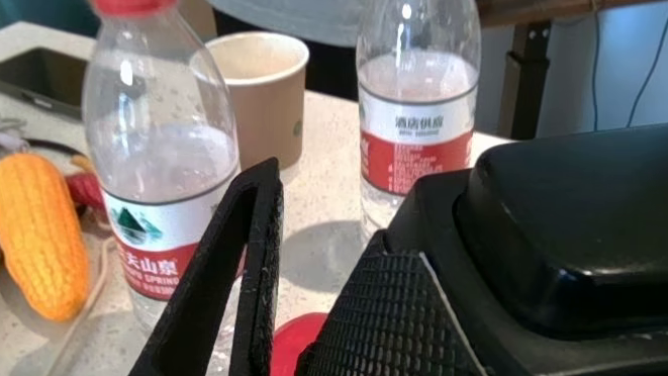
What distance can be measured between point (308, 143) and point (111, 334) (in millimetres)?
233

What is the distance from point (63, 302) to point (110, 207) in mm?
109

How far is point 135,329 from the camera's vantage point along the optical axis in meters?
0.372

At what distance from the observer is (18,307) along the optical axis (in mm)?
386

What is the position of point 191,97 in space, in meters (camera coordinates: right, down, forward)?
(-0.057, -0.036, 0.265)

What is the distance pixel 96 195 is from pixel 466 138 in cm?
24.4

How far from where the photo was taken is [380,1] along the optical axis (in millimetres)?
327

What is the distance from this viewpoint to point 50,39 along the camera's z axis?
28.47 inches

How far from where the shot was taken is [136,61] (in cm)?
25.0

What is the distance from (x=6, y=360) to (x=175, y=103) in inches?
7.73

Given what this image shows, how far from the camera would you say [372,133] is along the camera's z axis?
1.172 feet

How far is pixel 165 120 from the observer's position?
0.855 ft

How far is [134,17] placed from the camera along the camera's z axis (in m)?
0.243

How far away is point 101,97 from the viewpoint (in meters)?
0.256

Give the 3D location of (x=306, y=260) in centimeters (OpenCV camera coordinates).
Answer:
(-1.8, 4.7, 41.9)

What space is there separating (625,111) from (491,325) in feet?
6.290

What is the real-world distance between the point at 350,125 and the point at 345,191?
9.8cm

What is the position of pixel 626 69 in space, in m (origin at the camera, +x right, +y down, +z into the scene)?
(0.777, -0.314, 1.769)
